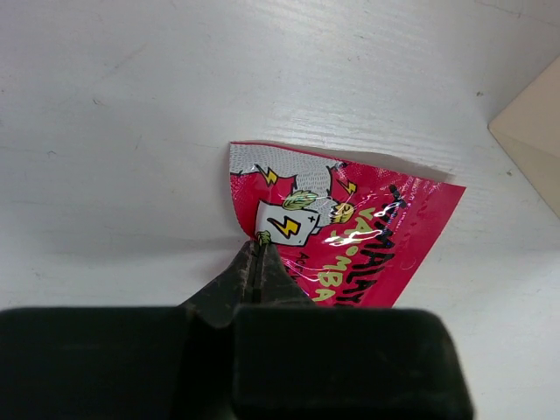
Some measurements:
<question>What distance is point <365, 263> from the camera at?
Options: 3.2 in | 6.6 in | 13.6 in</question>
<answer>6.6 in</answer>
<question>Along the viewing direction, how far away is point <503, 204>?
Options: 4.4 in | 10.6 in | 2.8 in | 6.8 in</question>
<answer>6.8 in</answer>
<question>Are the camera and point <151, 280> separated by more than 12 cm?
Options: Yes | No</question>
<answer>Yes</answer>
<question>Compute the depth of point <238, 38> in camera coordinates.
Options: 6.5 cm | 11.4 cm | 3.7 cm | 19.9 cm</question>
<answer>11.4 cm</answer>
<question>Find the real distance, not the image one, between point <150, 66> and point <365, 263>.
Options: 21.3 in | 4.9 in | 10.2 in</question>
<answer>4.9 in</answer>
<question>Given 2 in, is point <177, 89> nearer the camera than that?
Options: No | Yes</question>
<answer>No</answer>
